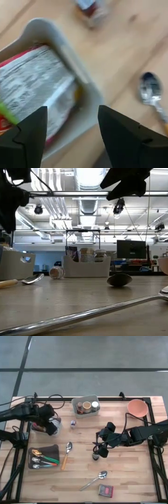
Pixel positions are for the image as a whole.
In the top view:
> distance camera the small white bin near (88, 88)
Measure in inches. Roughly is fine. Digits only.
8
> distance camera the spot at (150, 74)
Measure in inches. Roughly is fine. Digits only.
11
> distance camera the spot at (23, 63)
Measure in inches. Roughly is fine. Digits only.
6
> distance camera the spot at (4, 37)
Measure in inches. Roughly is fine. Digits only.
9
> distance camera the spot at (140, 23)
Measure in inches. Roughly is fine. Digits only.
11
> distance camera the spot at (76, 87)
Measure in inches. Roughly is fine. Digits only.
7
